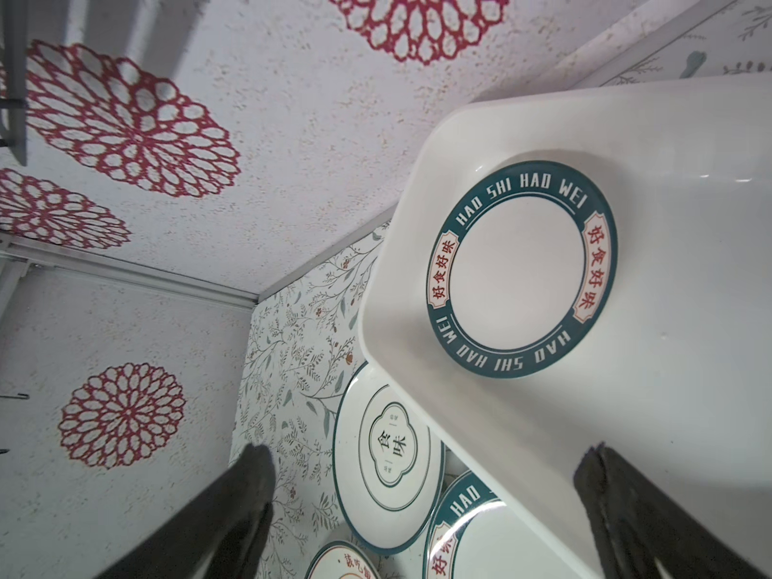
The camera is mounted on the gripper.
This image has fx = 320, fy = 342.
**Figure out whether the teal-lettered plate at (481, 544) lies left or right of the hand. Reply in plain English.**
Hmm, right.

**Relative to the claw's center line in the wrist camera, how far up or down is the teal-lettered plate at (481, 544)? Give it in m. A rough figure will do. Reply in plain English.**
Looks like 0.21 meters down.

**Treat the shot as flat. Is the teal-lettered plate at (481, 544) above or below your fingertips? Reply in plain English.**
The teal-lettered plate at (481, 544) appears below the fingertips in the shot.

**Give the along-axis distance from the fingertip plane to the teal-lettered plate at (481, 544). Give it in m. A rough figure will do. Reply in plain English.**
Approximately 0.09 meters.

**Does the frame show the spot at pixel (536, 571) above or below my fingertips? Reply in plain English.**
In the frame, the spot at pixel (536, 571) is below the fingertips.

